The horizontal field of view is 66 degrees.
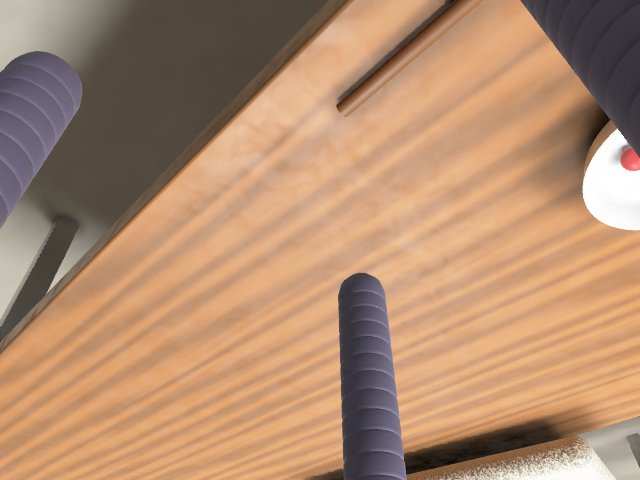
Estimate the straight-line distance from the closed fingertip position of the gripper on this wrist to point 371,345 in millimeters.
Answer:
68

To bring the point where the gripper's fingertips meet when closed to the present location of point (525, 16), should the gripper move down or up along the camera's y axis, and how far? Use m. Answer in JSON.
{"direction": "up", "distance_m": 0.165}

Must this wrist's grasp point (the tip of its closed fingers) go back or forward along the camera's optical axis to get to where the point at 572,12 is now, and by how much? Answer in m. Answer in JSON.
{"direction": "back", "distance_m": 0.067}

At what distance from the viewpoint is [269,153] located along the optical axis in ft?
1.758

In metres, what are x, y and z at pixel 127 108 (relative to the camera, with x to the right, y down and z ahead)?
(-0.535, -0.366, 1.373)

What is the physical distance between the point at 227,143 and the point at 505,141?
0.970 feet

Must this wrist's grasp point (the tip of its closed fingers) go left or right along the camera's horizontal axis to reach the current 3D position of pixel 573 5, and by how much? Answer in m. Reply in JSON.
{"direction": "right", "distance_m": 0.039}

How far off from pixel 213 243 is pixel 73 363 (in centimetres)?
41.2

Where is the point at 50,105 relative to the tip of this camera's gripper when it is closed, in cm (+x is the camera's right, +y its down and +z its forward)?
(-5.6, 0.1, -3.0)

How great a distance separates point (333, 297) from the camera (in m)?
0.716

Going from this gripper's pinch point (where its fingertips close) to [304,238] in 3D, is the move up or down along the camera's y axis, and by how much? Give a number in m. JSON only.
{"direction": "down", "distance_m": 0.029}

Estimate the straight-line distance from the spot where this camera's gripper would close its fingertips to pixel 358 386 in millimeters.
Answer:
75

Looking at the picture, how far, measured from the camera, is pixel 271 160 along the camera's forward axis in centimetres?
54.3

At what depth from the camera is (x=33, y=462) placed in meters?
1.169

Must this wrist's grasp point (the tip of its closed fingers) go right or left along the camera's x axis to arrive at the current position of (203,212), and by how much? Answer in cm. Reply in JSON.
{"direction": "left", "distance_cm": 13.9}

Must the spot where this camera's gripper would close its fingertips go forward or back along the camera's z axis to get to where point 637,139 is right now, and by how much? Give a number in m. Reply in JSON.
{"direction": "back", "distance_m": 0.081}

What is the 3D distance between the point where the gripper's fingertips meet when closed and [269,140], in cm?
39.7

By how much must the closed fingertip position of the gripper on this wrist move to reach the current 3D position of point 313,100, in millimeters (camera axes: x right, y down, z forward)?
(-4, -108, 353)

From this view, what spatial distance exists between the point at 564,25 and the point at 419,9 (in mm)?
396

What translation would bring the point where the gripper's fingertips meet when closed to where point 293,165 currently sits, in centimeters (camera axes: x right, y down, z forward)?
(-2.7, -5.2, 41.0)
